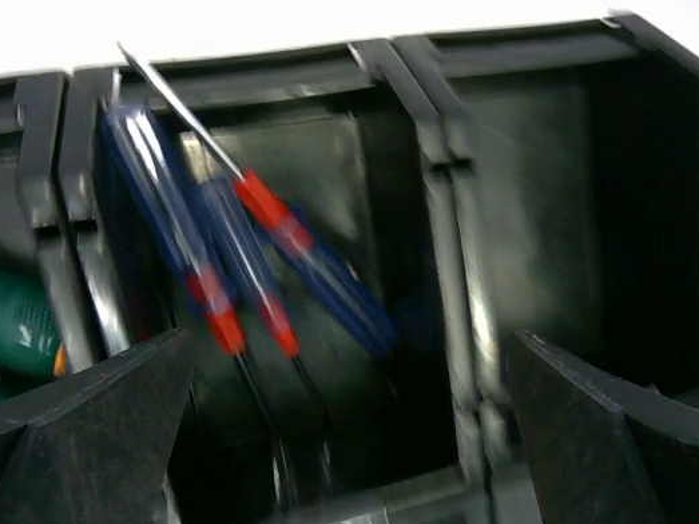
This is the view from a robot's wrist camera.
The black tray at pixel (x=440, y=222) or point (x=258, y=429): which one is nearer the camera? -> The black tray at pixel (x=440, y=222) is in front.
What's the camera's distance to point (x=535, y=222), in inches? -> Close to 10.7 in.
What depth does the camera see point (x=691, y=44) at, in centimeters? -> 26.3 cm from the camera.
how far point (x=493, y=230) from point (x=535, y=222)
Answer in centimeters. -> Roughly 2.4 cm.
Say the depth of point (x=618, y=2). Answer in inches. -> That's 10.4 in.
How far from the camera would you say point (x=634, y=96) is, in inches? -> About 9.3 in.
